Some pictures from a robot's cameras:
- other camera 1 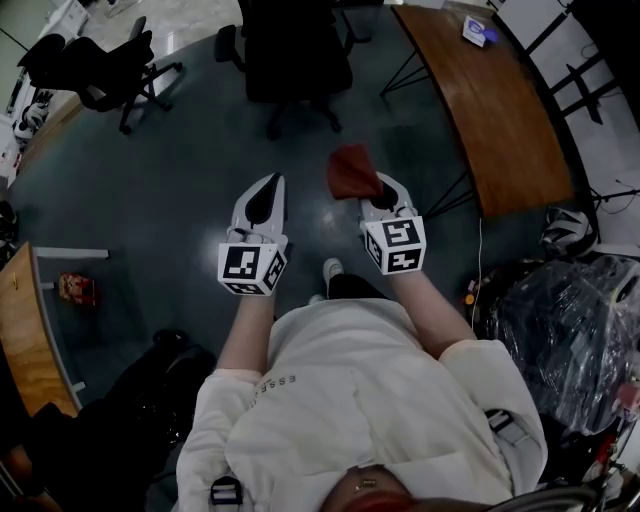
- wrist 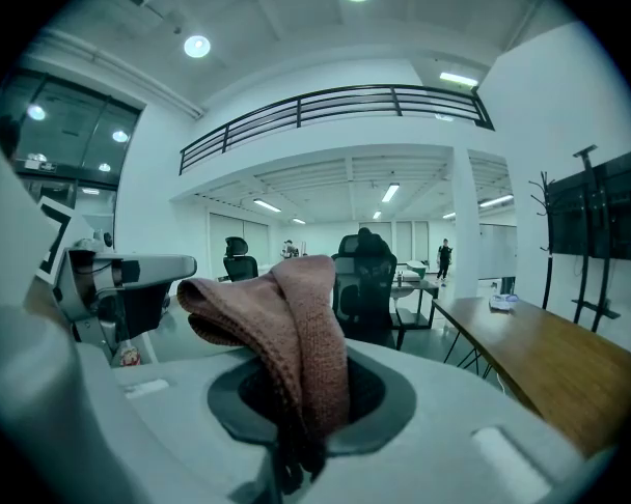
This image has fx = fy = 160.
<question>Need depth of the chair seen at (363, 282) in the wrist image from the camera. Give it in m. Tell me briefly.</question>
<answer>That's 1.12 metres.</answer>
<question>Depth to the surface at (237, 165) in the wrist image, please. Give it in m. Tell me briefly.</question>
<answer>2.12 metres, roughly.</answer>
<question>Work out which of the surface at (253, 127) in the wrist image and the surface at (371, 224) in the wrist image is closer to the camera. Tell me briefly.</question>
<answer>I'd say the surface at (253, 127) in the wrist image.</answer>
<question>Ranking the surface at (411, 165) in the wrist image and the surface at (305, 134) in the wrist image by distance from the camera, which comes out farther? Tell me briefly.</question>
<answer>Probably the surface at (411, 165) in the wrist image.</answer>
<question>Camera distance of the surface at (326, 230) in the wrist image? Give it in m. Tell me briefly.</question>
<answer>It's about 5.34 metres away.</answer>
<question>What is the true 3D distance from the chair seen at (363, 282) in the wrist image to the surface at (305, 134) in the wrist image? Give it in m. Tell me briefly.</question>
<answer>About 2.02 metres, straight-line.</answer>
